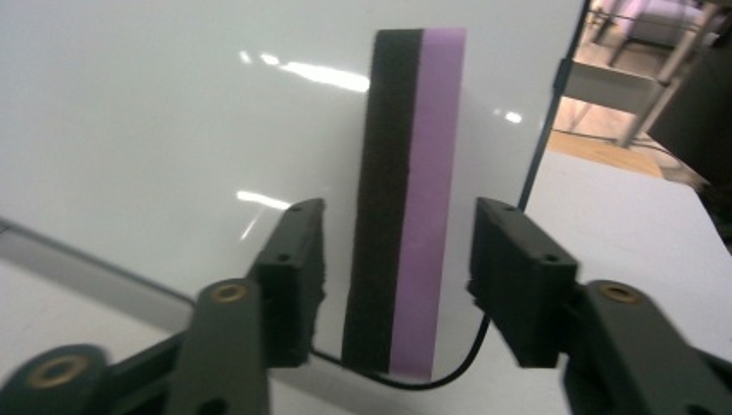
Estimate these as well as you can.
Measured in 3D, the distance from the surface at <156, 75> to the black-and-purple eraser @ <413, 199> is 6.5 in.
The actual distance between the surface at <494, 365> and the surface at <629, 332> is close to 6.3 in.
The distance between the lens and the black-and-purple eraser @ <413, 199> is 3.2 in.
